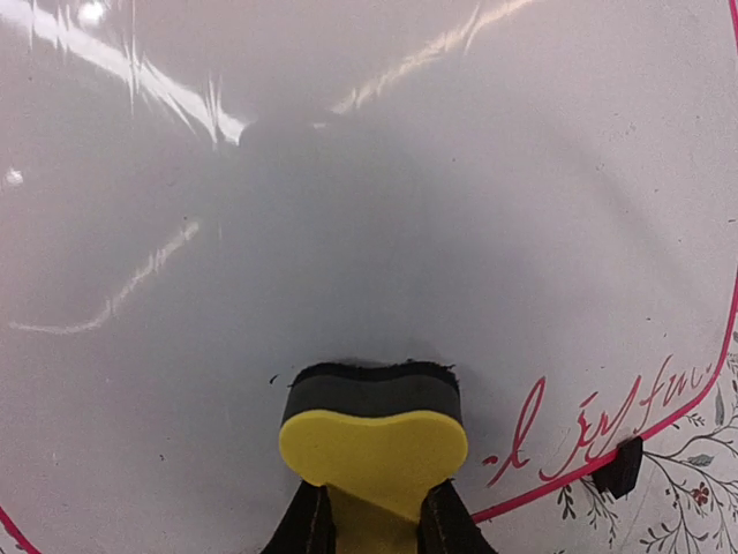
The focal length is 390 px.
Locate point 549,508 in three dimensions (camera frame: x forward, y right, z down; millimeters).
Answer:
(153, 86, 112)

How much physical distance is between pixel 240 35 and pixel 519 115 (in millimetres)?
73

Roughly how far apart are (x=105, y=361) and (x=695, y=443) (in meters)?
0.30

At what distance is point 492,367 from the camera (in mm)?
113

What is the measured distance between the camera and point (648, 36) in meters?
0.10

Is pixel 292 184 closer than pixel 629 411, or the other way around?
pixel 292 184

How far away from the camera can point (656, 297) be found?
0.403 feet

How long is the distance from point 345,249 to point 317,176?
0.02 meters

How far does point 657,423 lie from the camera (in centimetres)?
14.8

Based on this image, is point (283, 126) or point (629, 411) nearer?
point (283, 126)

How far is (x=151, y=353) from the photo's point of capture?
0.09 m

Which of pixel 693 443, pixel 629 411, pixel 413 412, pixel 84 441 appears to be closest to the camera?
pixel 413 412

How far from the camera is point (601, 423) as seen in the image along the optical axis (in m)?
0.13

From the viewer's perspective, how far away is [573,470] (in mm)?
140

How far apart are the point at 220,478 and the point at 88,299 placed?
0.213 ft

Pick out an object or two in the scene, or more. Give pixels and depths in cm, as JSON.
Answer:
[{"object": "yellow eraser", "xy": [373, 448], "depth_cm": 7.1}]

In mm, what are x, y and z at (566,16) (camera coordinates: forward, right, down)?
(89, 58, -77)

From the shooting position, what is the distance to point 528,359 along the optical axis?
11.5 centimetres
